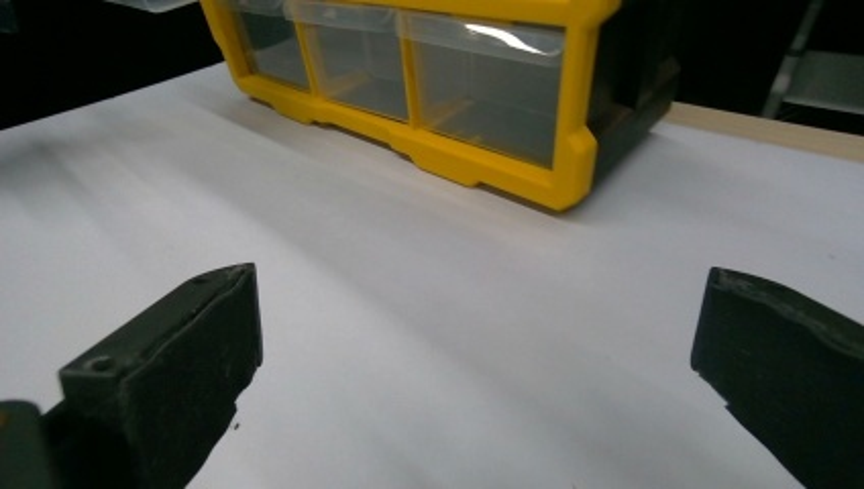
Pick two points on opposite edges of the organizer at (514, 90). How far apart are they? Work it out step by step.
Physical span: about 34.3 cm
Opposite edges: (272, 104), (667, 104)
Apparent span = 667 - 272 = 395 px
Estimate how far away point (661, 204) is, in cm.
26.9
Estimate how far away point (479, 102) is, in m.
0.279
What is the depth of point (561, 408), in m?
0.175
